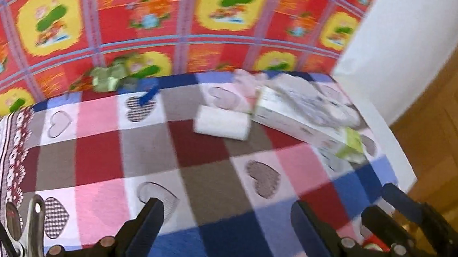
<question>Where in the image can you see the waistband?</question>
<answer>This photo doesn't show any waistband.</answer>
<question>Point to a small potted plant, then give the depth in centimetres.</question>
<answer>I can't see the small potted plant here.</answer>
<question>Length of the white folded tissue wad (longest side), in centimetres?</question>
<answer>8.3 cm</answer>
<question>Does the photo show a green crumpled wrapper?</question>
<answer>Yep</answer>
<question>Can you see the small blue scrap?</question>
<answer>Yep</answer>
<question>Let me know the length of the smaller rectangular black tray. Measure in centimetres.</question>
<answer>This image doesn't seem to have a smaller rectangular black tray in it.</answer>
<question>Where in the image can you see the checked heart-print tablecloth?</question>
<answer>(202, 179)</answer>
